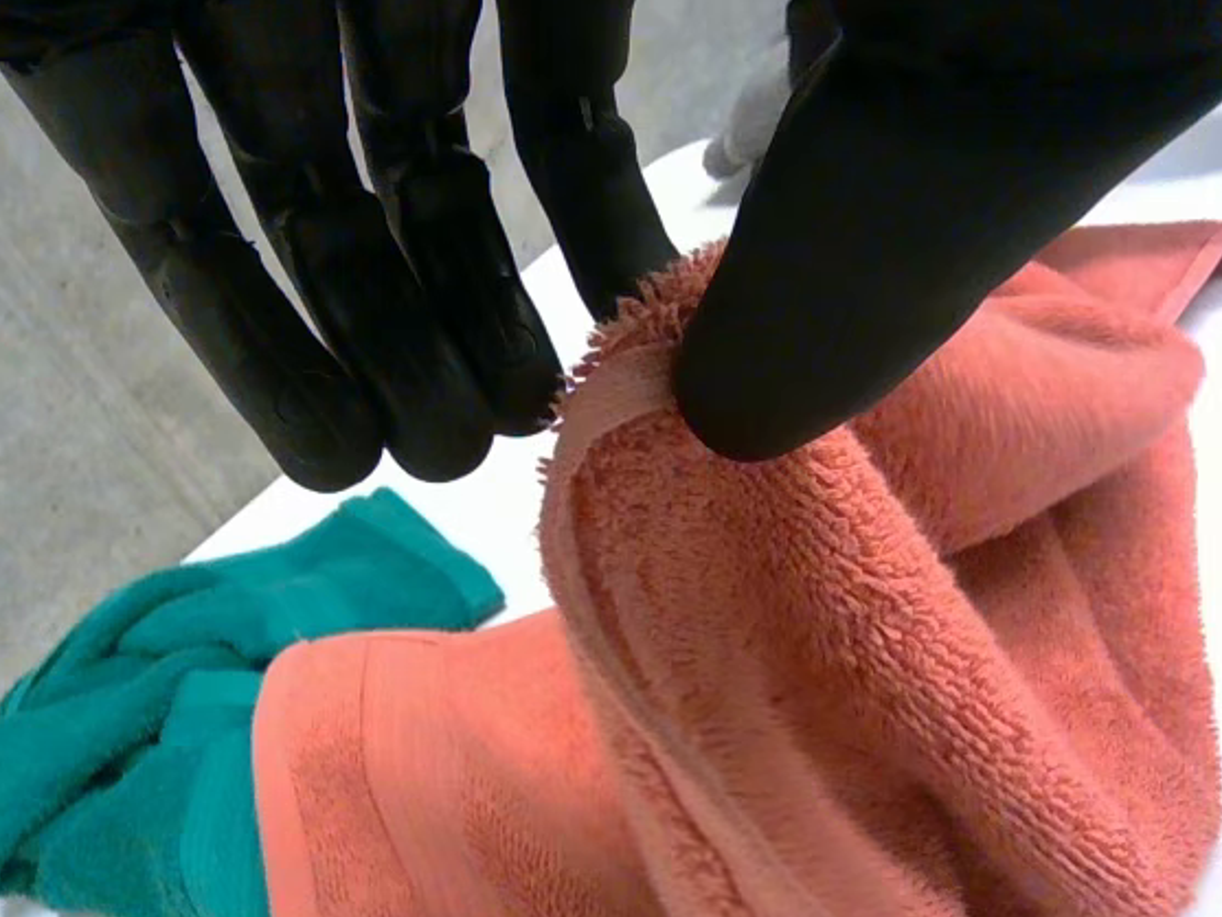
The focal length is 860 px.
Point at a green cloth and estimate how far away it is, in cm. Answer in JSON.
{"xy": [159, 733], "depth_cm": 37.3}
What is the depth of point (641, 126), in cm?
95.7
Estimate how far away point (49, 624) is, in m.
0.594
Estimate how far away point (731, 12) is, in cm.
103.6
